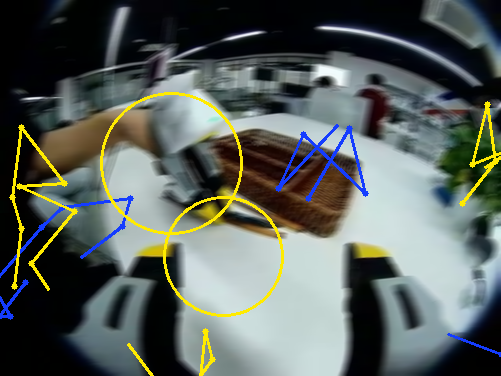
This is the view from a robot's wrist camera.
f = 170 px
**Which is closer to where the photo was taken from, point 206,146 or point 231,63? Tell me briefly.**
That's point 206,146.

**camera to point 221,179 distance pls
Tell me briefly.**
The camera is 0.239m from point 221,179.

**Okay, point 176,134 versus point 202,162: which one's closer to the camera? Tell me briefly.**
It's point 176,134.

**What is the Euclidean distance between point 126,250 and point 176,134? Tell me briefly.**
Best guess: 0.184m.

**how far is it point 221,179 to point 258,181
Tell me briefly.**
I get 0.062m.

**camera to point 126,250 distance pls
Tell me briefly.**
0.163m, roughly.

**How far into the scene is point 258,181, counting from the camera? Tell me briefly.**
About 0.270m from the camera.

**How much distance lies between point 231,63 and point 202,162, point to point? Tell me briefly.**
They're about 6.560m apart.

